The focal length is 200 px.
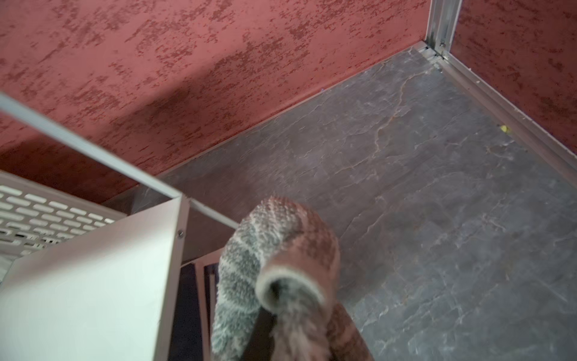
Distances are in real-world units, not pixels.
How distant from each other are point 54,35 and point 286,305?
1.603 feet

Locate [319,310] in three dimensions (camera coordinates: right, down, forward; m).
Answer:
(0.011, 0.040, 0.065)

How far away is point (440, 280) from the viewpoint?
0.227 m

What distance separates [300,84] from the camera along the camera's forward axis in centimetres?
44.9

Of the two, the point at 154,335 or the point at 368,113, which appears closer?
the point at 154,335

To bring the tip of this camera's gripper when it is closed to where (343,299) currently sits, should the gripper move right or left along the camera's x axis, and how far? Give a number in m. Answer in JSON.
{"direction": "right", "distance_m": 0.073}

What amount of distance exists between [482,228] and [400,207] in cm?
8.4

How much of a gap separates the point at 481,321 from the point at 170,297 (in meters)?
0.292

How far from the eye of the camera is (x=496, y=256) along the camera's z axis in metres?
0.218

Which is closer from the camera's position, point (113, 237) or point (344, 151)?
point (113, 237)

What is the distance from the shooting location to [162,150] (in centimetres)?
51.9

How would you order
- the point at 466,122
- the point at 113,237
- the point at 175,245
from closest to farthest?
the point at 175,245 < the point at 113,237 < the point at 466,122

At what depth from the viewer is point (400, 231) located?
0.865 ft

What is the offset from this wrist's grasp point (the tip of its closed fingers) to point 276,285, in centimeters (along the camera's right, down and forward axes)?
(-0.4, -1.5, -2.5)

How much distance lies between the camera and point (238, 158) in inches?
17.66

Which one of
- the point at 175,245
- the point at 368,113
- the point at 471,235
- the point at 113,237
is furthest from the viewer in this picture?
the point at 368,113

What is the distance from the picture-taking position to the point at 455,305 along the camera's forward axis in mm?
214

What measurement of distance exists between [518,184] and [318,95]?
0.330 meters

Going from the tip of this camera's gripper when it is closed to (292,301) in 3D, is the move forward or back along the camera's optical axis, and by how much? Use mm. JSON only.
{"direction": "back", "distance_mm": 31}

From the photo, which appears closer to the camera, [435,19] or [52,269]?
[52,269]

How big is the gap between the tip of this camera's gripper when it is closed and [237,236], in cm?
3.4

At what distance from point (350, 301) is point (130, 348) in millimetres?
222

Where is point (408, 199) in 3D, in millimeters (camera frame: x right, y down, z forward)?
(169, 29, 277)

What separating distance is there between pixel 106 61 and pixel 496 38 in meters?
0.637

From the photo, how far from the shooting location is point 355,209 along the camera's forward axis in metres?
0.299

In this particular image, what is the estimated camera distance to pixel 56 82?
1.167 ft

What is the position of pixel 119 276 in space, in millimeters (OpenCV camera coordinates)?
(-148, 84, 181)
